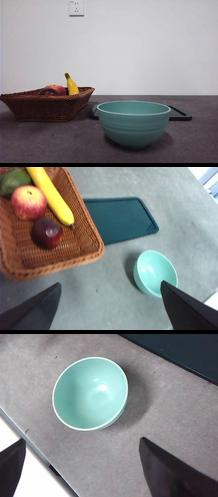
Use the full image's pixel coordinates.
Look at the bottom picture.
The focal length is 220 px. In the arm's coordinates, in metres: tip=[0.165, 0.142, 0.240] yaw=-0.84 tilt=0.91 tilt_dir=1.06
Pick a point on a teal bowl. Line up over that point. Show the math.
Teal bowl: pixel (91, 394)
Where the gripper would land: (141, 481)
Error right in the image ≈ -0.066 m
Error up in the image ≈ 0.139 m
Image right, in the arm's axes = (cos(yaw), sin(yaw)) = (cos(-0.84), sin(-0.84)) = (0.667, -0.745)
Image up, in the arm's axes = (-sin(yaw), cos(yaw)) = (0.745, 0.667)
Move = error right · image right + error up · image up = -0.066 · (0.667, -0.745) + 0.139 · (0.745, 0.667) = (0.060, 0.142) m
New position = tip + move = (0.165, 0.142) + (0.060, 0.142) = (0.225, 0.284) m
Distance to move = √(0.060² + 0.142²) = 0.154 m
Lined up before moving (within 0.02 m)? 0.154 ≥ 0.02, so no
